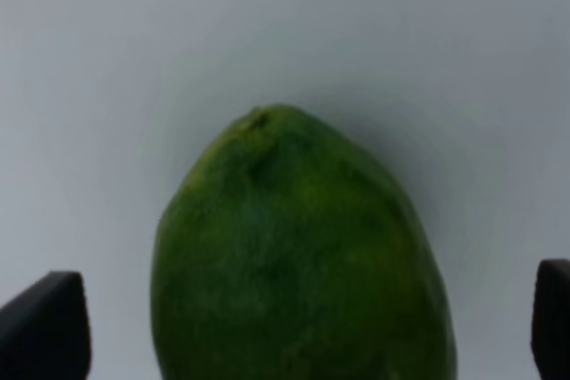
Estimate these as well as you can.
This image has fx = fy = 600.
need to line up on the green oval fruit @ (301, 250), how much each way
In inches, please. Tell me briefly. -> Jog 0.1 in left and 0.7 in up.
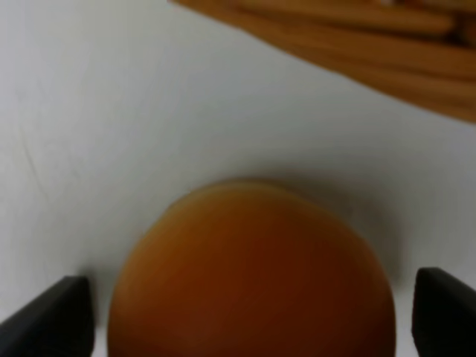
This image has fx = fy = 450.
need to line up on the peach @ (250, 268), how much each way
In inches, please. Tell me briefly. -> Jog 0.1 in left and 1.0 in up.
